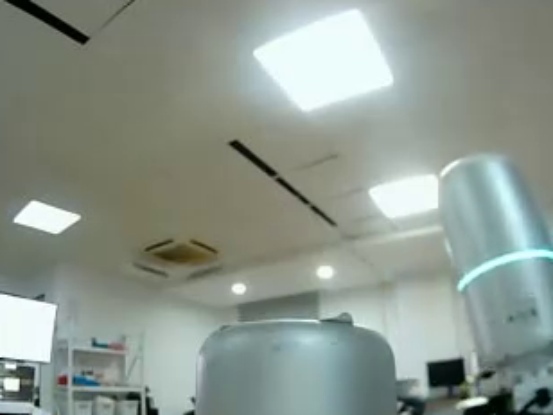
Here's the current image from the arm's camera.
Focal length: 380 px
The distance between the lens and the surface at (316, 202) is 12 ft.
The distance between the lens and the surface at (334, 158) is 10 ft.
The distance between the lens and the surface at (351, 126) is 8 ft.
